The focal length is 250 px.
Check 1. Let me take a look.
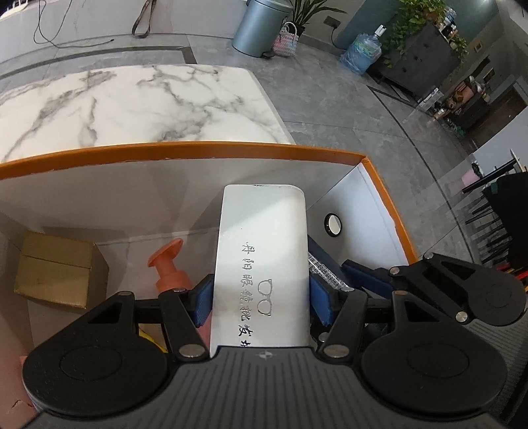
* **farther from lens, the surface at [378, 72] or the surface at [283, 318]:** The surface at [378, 72]
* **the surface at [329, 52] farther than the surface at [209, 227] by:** 167.0 centimetres
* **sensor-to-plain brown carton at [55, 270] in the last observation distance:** 10.8 centimetres
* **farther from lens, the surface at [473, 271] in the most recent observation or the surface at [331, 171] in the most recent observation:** The surface at [331, 171] in the most recent observation
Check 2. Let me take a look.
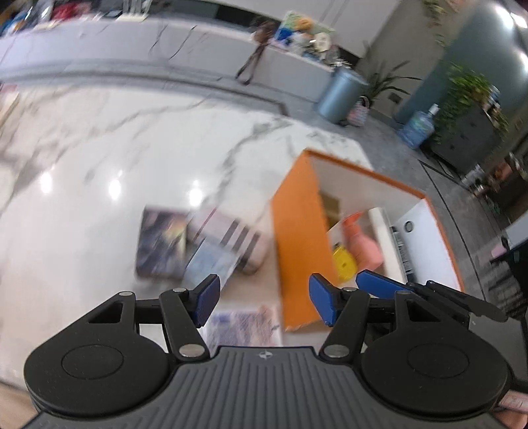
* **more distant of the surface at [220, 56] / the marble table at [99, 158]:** The surface at [220, 56]
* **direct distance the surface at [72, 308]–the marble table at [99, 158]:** 23.2 centimetres
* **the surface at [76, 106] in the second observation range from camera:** 34.9 centimetres
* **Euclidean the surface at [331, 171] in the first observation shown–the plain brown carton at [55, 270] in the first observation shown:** 21.4 centimetres
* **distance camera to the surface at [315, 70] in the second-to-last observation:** 150.8 centimetres
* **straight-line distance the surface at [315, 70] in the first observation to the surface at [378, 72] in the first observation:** 105.0 centimetres
